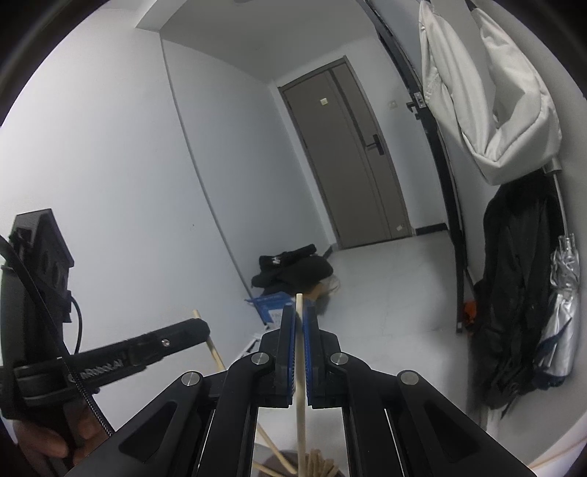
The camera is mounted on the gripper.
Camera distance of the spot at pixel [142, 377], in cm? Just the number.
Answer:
67.2
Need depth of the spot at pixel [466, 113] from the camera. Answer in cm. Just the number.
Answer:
18.2
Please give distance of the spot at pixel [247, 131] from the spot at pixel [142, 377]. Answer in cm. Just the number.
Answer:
178.4
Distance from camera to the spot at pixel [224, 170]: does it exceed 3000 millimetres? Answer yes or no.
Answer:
No
